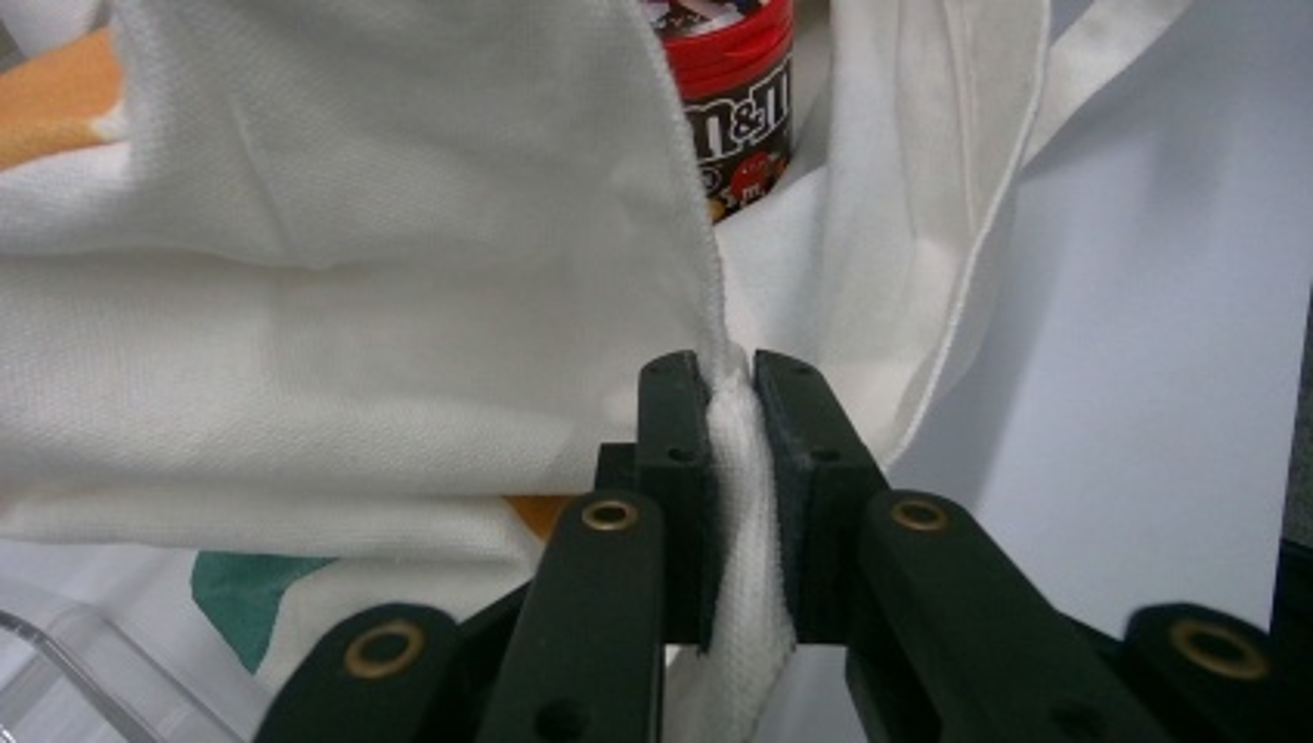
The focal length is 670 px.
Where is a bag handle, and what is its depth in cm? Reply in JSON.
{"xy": [1119, 32], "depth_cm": 21.6}
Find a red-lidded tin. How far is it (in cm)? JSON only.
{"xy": [726, 38], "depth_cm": 16.6}
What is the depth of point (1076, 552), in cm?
15.4
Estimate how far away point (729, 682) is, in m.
0.075
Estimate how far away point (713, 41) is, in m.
0.166
